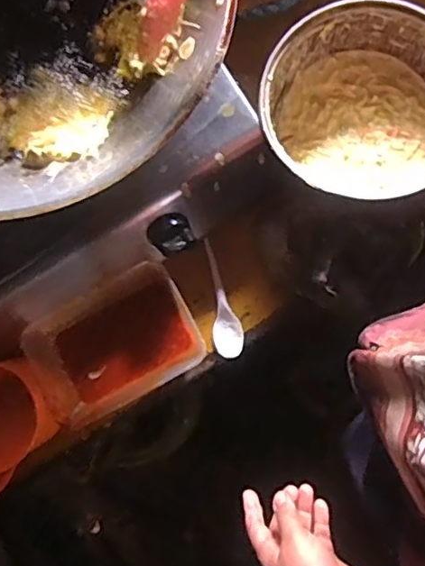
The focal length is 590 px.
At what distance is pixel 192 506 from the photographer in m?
1.360

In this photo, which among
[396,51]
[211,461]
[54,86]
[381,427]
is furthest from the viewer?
[211,461]

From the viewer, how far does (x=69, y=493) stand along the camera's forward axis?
132.5 centimetres

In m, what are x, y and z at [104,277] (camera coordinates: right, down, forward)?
(-0.117, -0.008, 0.638)

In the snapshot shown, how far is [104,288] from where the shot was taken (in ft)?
2.107

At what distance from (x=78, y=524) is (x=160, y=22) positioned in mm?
1164

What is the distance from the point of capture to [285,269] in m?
0.632

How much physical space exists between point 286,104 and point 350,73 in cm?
8.0

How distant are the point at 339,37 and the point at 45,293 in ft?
1.393

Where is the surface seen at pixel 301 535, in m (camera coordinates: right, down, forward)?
(0.077, 0.215, 0.527)

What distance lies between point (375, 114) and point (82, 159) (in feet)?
1.096

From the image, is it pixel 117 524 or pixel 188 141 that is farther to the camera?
pixel 117 524

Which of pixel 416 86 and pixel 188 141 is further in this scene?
pixel 416 86

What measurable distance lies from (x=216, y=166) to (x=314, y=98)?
0.174m

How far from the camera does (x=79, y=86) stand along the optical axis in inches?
21.42

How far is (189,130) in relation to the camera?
0.585 m

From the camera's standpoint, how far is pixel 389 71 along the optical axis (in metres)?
0.652

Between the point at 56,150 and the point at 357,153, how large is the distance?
32.6 centimetres

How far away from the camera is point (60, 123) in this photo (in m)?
0.536

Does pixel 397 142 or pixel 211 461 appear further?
pixel 211 461

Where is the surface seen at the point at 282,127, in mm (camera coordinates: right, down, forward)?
(83, -183, 676)

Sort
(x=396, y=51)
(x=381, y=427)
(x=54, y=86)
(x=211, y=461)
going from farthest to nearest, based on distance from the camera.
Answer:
(x=211, y=461)
(x=396, y=51)
(x=54, y=86)
(x=381, y=427)

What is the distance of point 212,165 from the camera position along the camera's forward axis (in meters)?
0.583
